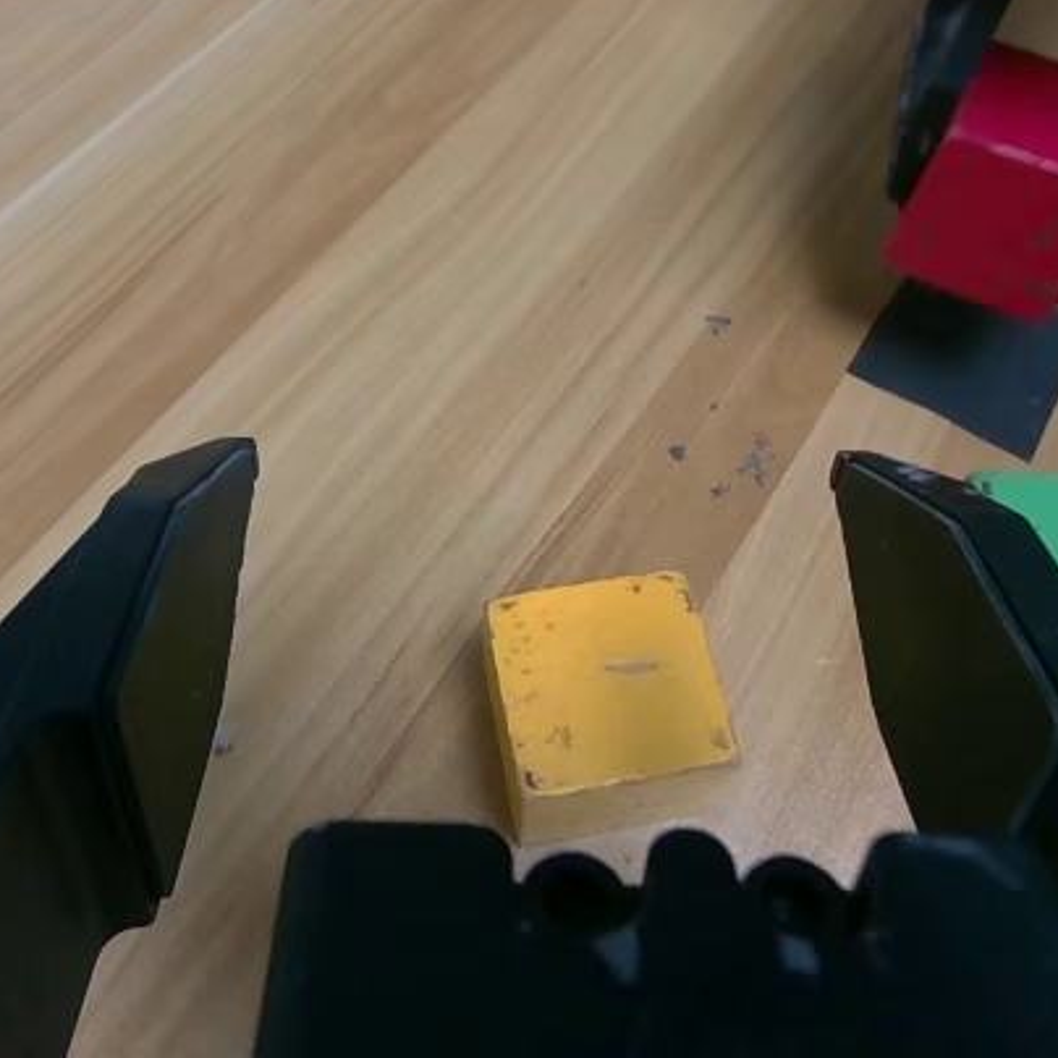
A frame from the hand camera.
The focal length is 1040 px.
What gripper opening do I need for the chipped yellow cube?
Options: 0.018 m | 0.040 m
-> 0.040 m
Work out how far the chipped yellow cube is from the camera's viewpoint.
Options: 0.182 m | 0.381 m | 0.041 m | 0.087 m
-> 0.182 m
